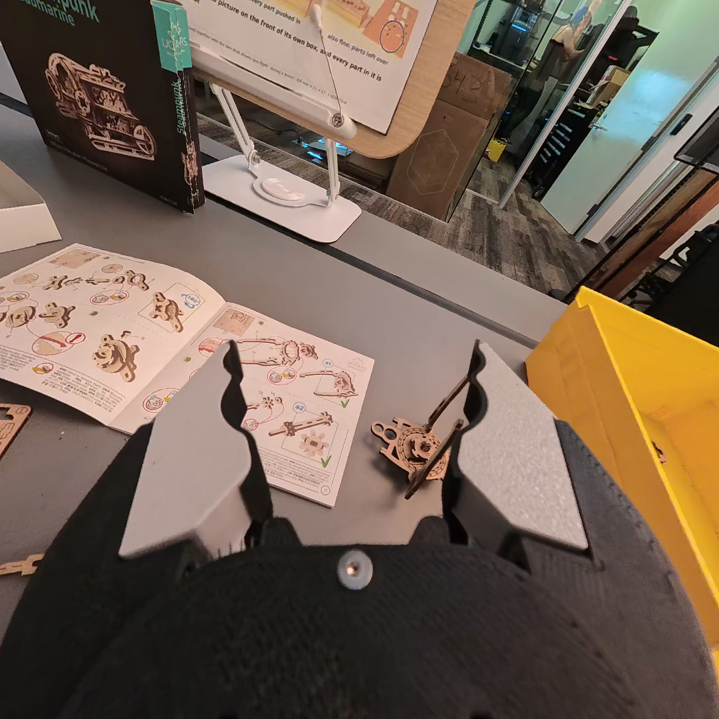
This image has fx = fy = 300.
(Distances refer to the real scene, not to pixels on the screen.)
**Question:** distance from the spot at (x=656, y=236) to the spot at (x=301, y=468)?
**Answer:** Approx. 2812 mm.

**Question:** Depth comparison between the spot at (x=438, y=24) and the spot at (x=549, y=254): which is farther?
**Answer:** The spot at (x=549, y=254).

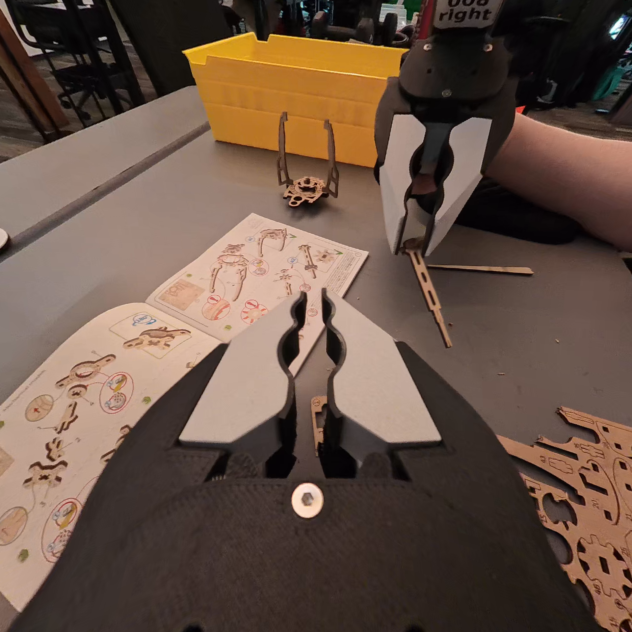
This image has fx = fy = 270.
**Question:** distance from the spot at (x=10, y=157) to the spot at (x=620, y=22)?
**Answer:** Approx. 5596 mm.

**Question:** Depth comparison between the spot at (x=88, y=73) and the spot at (x=393, y=277): which is farther?
**Answer:** The spot at (x=88, y=73).

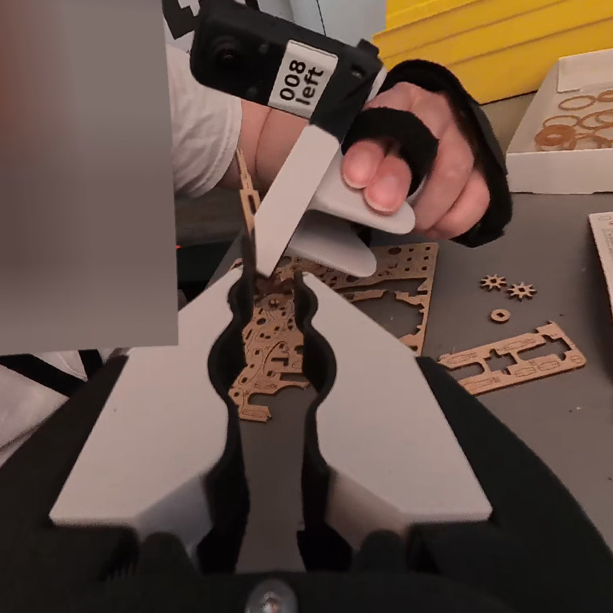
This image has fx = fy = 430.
**Question:** distance from the spot at (x=289, y=116) to the spot at (x=240, y=302)?
**Answer:** Approx. 326 mm.

**Question:** Depth comparison between the spot at (x=123, y=408) and the spot at (x=240, y=302): which is farther?
**Answer:** The spot at (x=240, y=302).

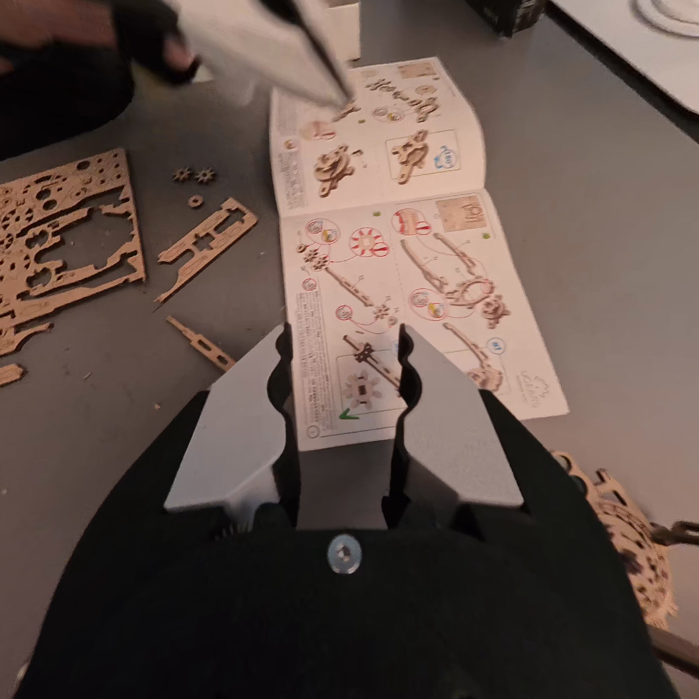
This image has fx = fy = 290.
**Question:** distance from the spot at (x=3, y=470) to the spot at (x=556, y=74)?
**Answer:** Approx. 459 mm.

**Question:** Depth comparison between the spot at (x=626, y=38) and the spot at (x=3, y=470): which is farther?
**Answer:** The spot at (x=626, y=38).

